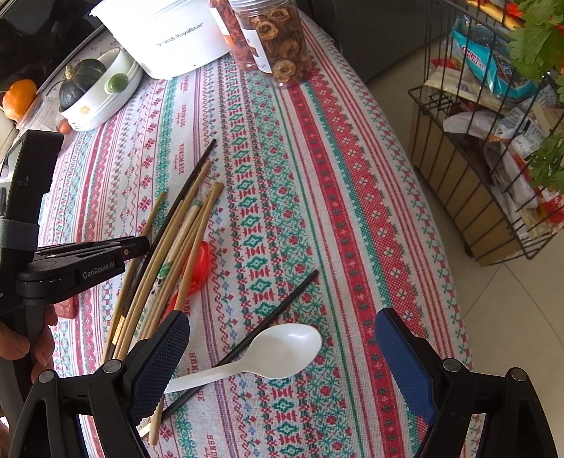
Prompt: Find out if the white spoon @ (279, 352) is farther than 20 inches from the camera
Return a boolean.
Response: False

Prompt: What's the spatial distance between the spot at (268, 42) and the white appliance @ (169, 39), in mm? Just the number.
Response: 153

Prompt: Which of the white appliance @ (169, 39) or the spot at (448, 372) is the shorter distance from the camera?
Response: spot at (448, 372)

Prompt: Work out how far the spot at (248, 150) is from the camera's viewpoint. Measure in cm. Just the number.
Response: 24

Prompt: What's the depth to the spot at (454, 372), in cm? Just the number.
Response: 6

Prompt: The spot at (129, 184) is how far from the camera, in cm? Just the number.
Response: 27

